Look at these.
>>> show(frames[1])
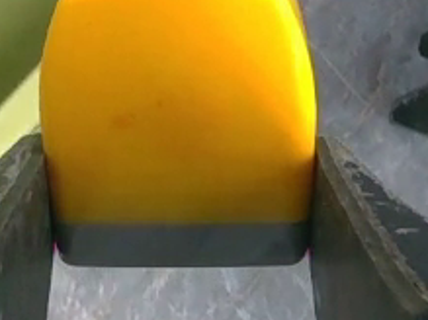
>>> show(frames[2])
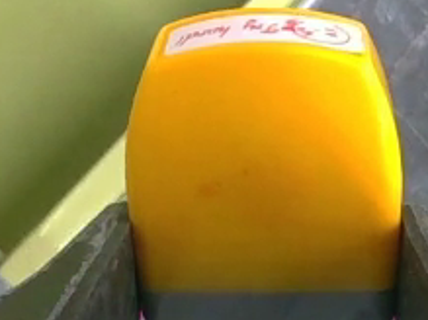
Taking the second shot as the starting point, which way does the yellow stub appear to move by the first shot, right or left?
Left.
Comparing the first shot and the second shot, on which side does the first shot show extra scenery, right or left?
Right.
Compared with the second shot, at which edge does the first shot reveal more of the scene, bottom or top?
Bottom.
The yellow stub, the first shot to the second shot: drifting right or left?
Right.
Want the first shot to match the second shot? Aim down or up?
Up.
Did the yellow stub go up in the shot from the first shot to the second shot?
No.
